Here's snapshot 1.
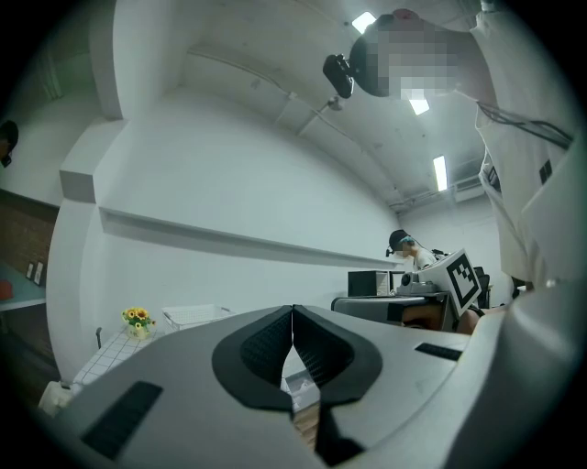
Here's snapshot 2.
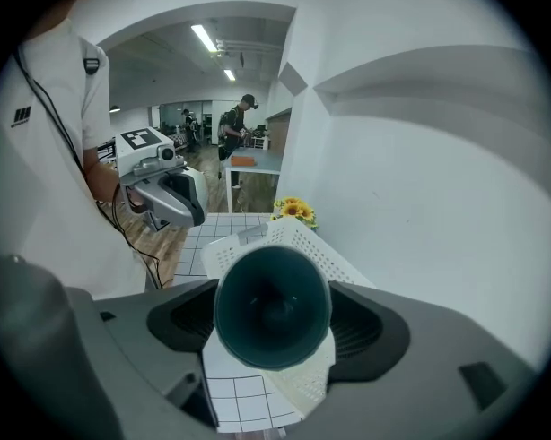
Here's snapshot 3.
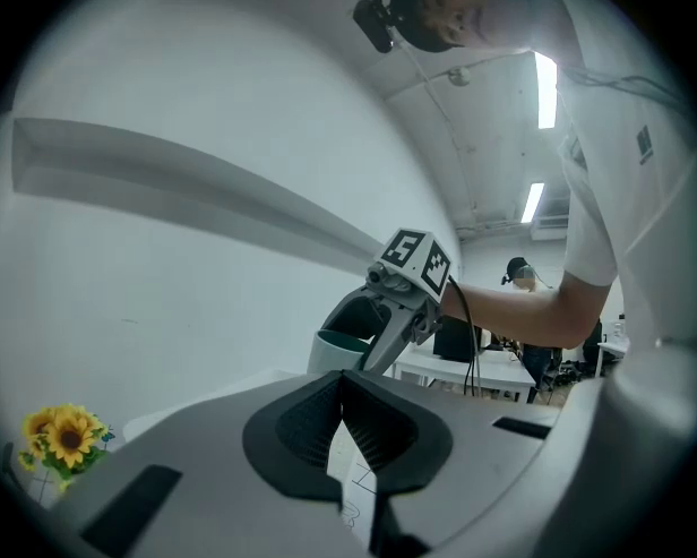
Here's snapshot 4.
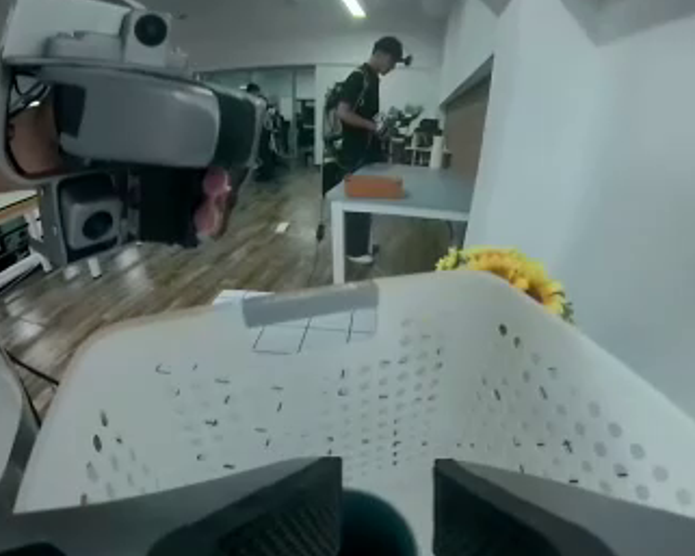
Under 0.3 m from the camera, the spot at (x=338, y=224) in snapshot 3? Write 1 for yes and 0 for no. 0
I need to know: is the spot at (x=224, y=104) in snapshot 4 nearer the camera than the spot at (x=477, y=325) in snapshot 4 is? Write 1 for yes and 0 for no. 1
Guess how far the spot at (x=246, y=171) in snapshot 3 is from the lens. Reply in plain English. Around 0.37 m.
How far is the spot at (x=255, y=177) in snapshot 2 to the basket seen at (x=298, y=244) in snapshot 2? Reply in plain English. It comes to 2.99 m.
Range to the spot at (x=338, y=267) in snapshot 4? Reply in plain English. Roughly 1.63 m.
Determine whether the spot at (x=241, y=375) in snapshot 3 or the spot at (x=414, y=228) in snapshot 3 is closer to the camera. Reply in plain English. The spot at (x=241, y=375) in snapshot 3, I think.
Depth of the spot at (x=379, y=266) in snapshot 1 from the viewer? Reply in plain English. Approximately 2.52 m.
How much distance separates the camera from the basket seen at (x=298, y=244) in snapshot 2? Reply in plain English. It's about 0.40 m away.
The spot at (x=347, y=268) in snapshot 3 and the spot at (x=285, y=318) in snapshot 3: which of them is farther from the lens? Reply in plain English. The spot at (x=347, y=268) in snapshot 3.
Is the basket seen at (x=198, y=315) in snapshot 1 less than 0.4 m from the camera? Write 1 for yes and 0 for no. 0
